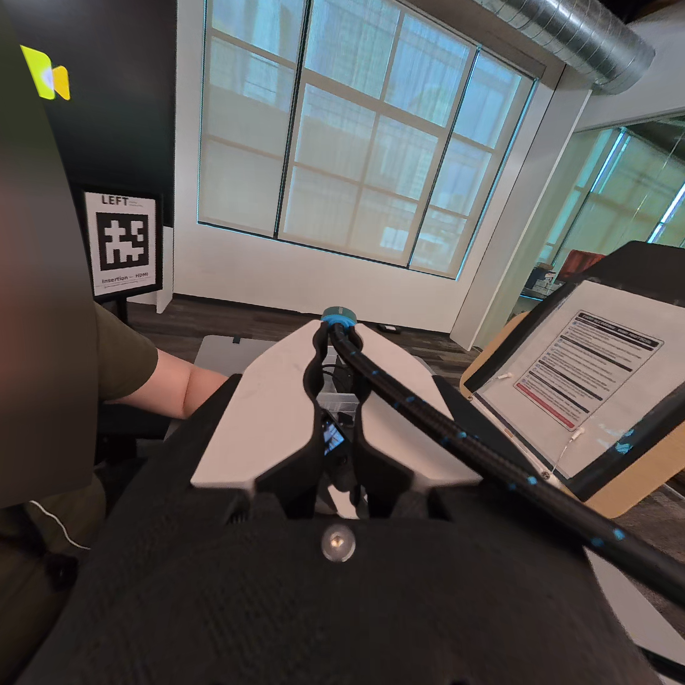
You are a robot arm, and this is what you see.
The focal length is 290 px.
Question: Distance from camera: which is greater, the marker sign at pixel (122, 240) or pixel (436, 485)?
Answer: That's the marker sign at pixel (122, 240).

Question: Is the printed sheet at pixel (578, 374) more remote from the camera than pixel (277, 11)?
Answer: No.

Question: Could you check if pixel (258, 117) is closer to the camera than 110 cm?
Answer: No.

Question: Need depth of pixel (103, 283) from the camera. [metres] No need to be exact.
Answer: Depth: 0.79 m.

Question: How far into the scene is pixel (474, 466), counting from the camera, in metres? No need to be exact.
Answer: Depth: 0.06 m.

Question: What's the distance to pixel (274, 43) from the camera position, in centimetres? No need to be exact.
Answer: The camera is 228 cm from pixel (274, 43).

